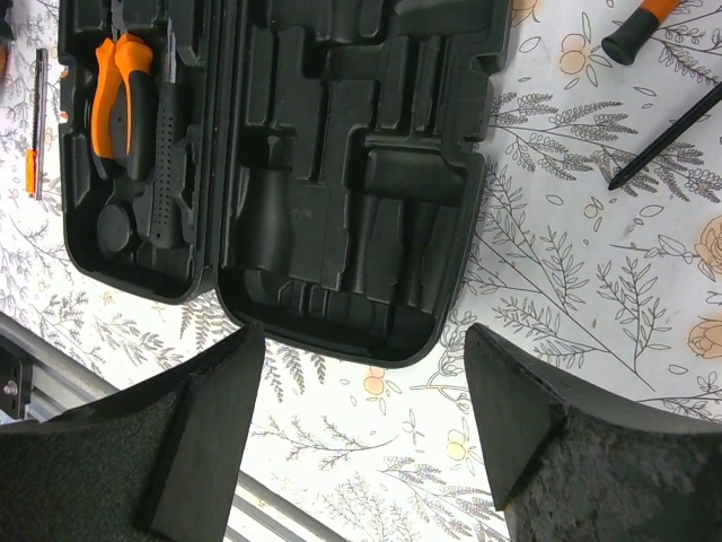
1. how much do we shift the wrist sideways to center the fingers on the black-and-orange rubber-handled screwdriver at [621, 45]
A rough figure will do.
10 cm to the right
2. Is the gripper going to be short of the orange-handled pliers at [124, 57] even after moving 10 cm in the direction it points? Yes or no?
Yes
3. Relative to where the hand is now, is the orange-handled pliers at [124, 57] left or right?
Left
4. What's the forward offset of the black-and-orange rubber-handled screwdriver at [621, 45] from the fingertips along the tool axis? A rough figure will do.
10 cm
